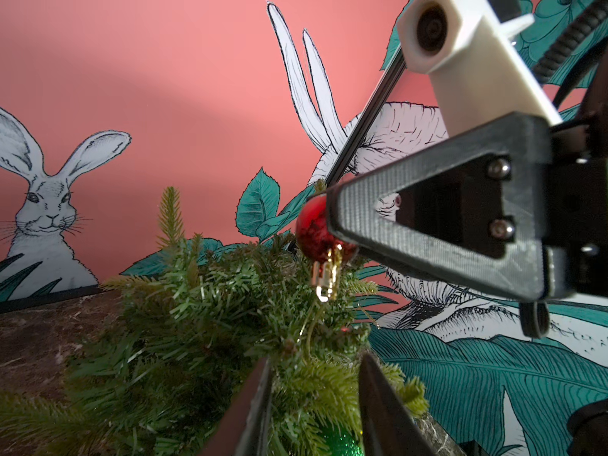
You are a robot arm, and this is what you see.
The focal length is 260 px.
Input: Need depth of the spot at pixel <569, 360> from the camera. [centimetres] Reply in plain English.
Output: Measured from the camera, the spot at pixel <569, 360> is 55.0cm away.
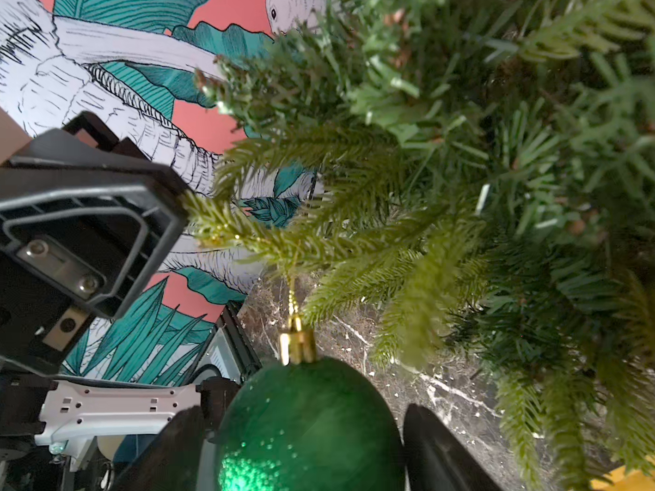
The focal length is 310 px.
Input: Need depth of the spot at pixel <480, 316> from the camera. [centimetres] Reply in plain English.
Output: Measured from the camera, the spot at pixel <480, 316> is 17.5cm away.
